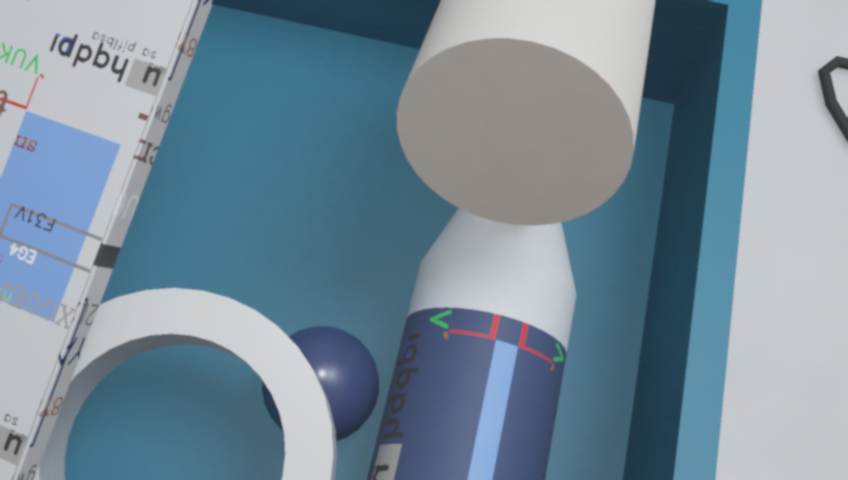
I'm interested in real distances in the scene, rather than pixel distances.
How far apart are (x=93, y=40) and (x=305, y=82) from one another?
0.471ft

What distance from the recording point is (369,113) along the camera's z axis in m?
0.418

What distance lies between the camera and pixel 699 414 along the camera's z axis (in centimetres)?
29.6

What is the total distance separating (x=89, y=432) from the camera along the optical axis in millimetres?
356

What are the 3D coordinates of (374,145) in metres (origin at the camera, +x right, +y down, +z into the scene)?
(-0.022, -0.041, 0.411)

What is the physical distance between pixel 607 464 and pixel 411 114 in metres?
0.170

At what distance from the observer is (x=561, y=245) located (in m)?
0.347

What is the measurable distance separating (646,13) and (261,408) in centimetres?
20.2

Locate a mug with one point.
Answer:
(527, 105)

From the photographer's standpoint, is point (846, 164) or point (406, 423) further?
point (846, 164)

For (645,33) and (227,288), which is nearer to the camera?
(645,33)

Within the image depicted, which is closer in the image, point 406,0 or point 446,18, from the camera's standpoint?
point 446,18

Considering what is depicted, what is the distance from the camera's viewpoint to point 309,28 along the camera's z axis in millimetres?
434

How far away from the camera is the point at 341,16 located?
0.423 metres

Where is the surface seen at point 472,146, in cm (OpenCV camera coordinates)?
(1.4, -2.7, 27.1)

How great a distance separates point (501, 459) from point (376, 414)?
76 mm

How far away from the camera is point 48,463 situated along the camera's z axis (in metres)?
0.300

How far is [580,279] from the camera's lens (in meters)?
0.390
